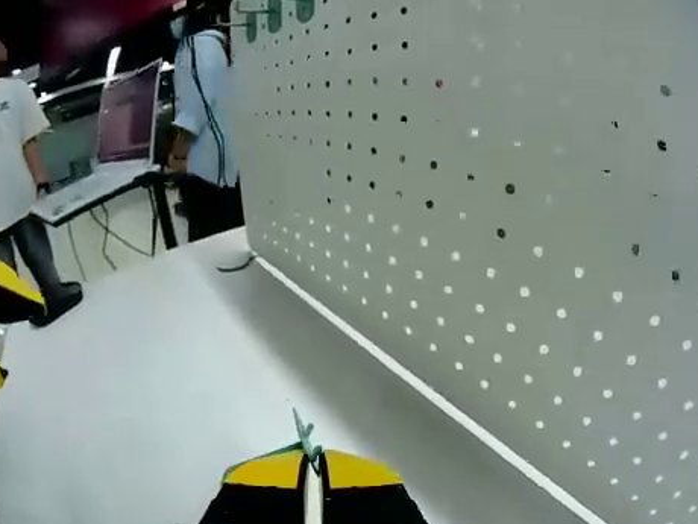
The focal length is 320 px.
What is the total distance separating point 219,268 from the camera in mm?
421

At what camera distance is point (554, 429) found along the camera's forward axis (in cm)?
15.8

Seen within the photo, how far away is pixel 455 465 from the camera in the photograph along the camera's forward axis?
18.9 centimetres

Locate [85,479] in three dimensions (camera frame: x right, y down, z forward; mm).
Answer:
(-197, 159, 136)

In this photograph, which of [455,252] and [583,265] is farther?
[455,252]

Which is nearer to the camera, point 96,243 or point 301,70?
point 301,70

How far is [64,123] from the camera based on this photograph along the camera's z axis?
11.803ft

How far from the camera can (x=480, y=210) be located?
17.4 centimetres

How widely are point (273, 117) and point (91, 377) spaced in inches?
12.78

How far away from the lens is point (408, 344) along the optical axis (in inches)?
9.95

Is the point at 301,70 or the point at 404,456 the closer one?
the point at 404,456

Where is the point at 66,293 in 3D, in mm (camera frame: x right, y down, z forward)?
(-391, 30, 315)

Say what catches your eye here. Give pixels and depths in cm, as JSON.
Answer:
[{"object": "monitor", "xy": [126, 94], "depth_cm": 55.0}]

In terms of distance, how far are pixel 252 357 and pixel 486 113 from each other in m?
0.270

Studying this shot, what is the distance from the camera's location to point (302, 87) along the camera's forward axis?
0.832ft

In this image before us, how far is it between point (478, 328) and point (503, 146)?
0.114 m

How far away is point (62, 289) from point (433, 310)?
0.472m

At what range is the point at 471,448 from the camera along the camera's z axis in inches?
7.91
